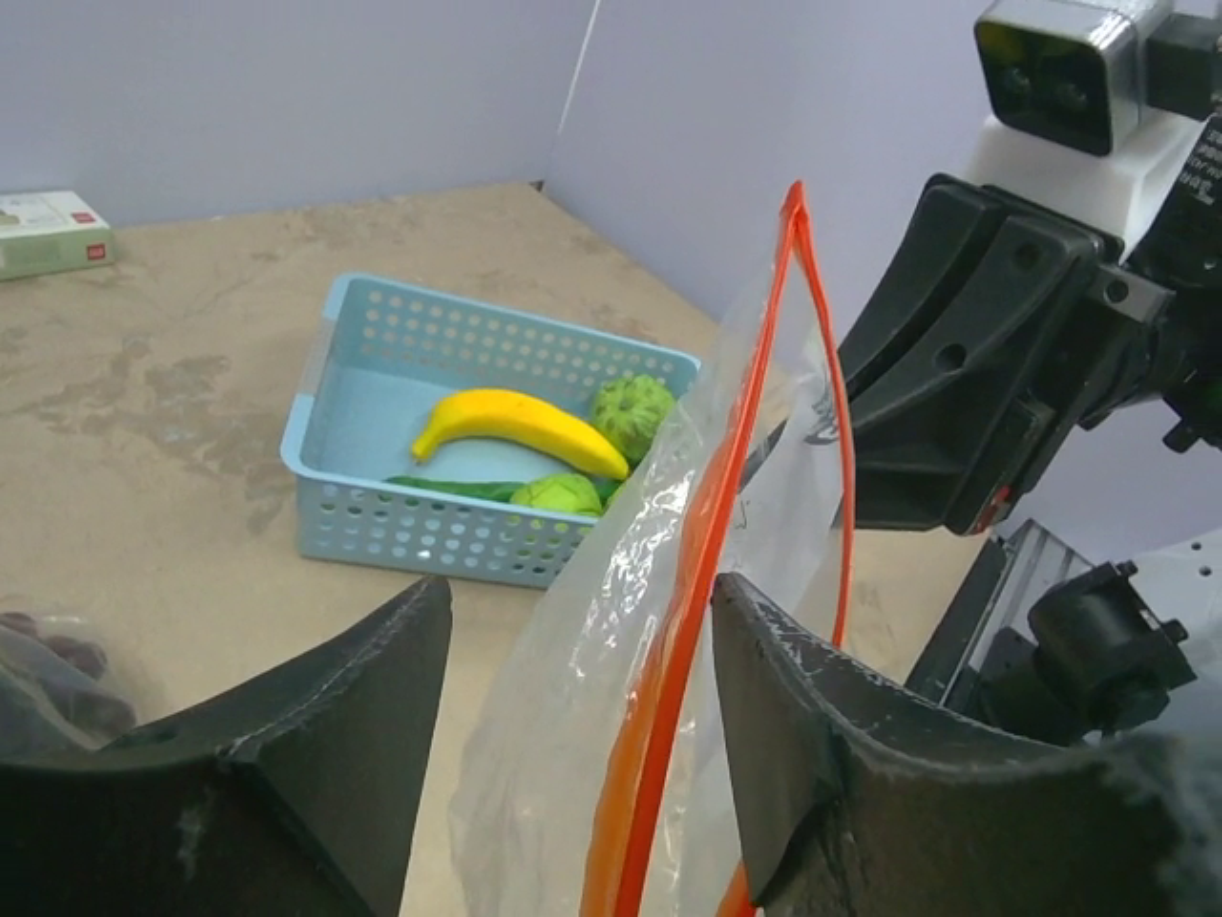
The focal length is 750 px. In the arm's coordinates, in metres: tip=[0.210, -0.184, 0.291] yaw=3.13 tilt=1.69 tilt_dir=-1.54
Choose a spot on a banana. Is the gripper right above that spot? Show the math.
Banana: pixel (478, 411)
Going straight down, the gripper lands: below the picture
Gap right in the picture ≈ -0.016 m
Gap up in the picture ≈ 0.352 m
Picture right, in the arm's axes = (cos(yaw), sin(yaw)) = (cos(3.13), sin(3.13)) = (-1.000, 0.012)
Picture up, in the arm's axes = (-sin(yaw), cos(yaw)) = (-0.012, -1.000)
Move = gap right × picture right + gap up × picture up = -0.016 × (-1.000, 0.012) + 0.352 × (-0.012, -1.000) = (0.012, -0.352) m
New position = tip + move = (0.210, -0.184) + (0.012, -0.352) = (0.222, -0.536) m
Length of the move = √(0.012² + (-0.352)²) = 0.352 m
Lined up (within 0.02 m)? 0.352 ≥ 0.02, so no
